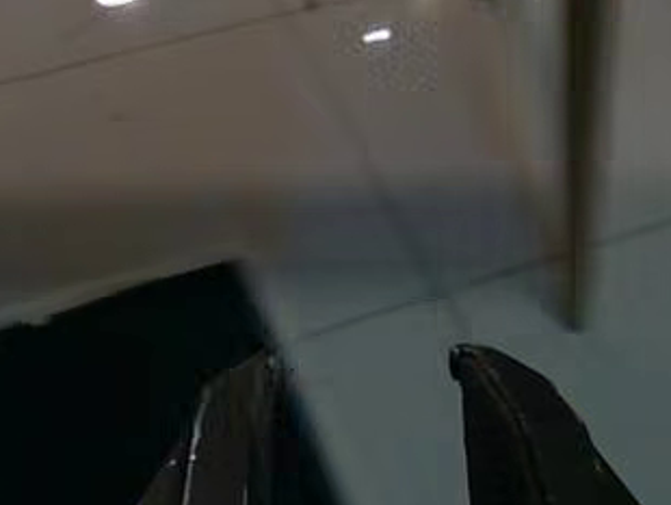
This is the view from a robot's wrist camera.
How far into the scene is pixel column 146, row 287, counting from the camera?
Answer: 94.6 cm
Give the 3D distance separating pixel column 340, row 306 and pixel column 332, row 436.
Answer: 15.0 cm
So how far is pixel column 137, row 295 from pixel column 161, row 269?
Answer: 4.2 cm
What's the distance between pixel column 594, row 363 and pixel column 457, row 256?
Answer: 18.4 cm
